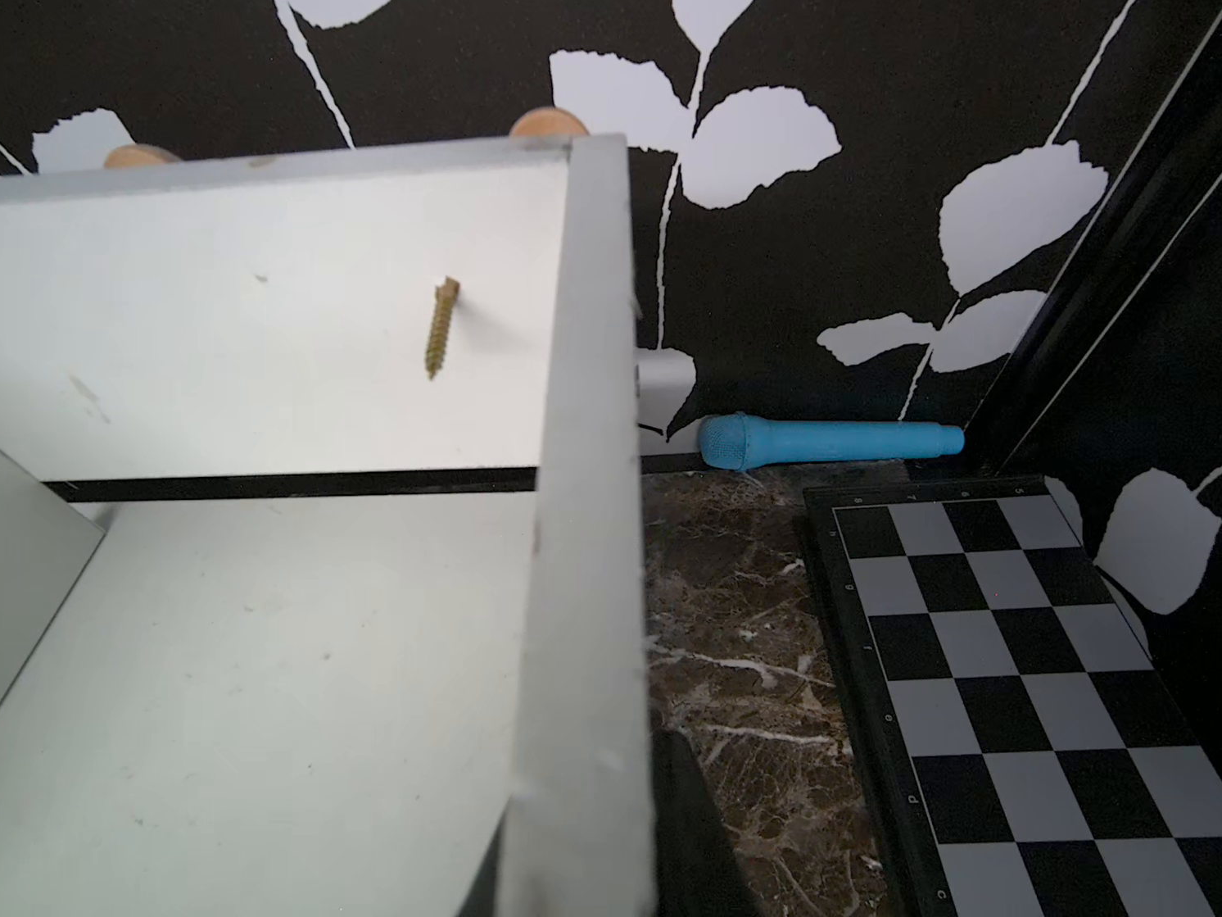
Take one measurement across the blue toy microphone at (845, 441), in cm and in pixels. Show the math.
Actual span ≈ 23.9 cm
Opposite edges: (699, 441), (964, 441)
Apparent span = 964 - 699 = 265 px
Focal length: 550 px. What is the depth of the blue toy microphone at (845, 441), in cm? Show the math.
Depth = focal length · actual span / apparent span = 550 · 23.9 / 265 = 49.6 cm
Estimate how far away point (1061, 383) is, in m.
0.432
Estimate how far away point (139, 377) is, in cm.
14.4
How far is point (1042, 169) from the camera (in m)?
0.337
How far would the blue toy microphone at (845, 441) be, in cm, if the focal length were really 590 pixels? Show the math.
Depth = focal length · actual span / apparent span = 590 · 23.9 / 265 = 53.2 cm
